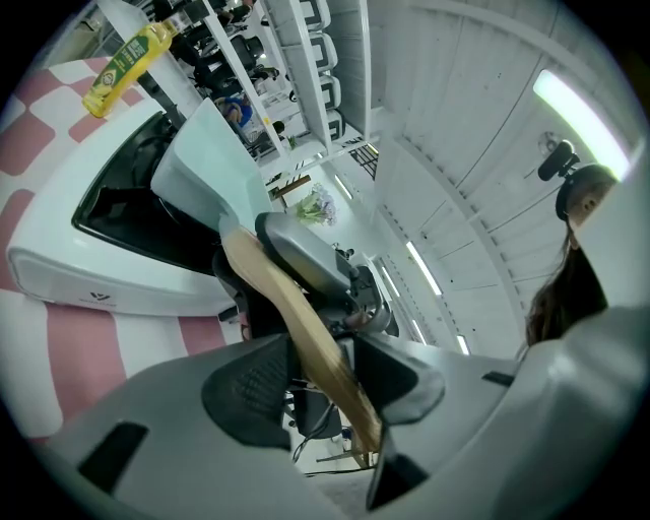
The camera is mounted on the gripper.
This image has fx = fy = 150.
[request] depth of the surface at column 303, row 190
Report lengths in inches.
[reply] 208.8 in
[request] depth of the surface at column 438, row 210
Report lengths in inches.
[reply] 85.7 in
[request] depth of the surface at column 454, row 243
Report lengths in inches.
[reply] 84.1 in
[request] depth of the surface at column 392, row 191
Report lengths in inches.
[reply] 125.0 in
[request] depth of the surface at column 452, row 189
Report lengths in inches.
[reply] 63.5 in
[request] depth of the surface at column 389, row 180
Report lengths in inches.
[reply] 118.4 in
